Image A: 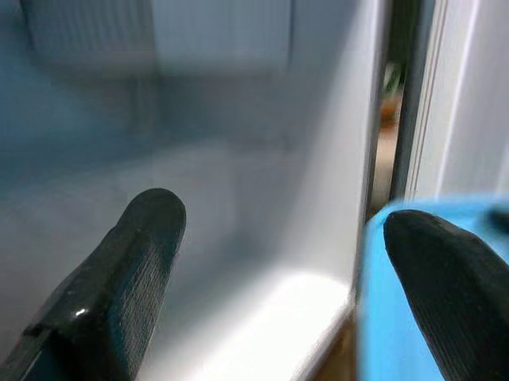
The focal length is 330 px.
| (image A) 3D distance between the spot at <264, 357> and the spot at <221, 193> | 22.1 centimeters. |
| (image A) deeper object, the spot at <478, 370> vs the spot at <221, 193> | The spot at <221, 193>. |
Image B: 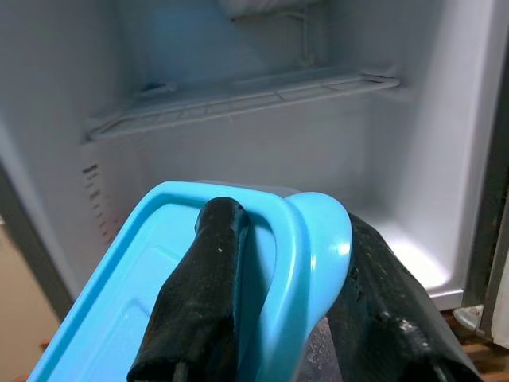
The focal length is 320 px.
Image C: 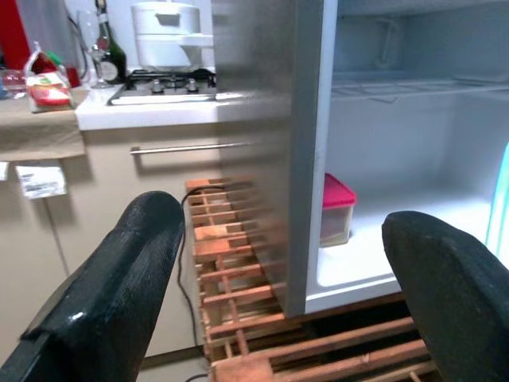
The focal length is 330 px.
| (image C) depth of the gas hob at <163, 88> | 76.3 centimeters. |
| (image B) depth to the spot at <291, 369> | 6.5 centimeters. |
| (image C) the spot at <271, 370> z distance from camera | 31.1 centimeters. |
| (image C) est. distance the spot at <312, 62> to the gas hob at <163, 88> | 58.8 centimeters. |
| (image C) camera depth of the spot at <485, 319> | 6.1 centimeters. |
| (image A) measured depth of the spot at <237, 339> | 35.8 centimeters. |
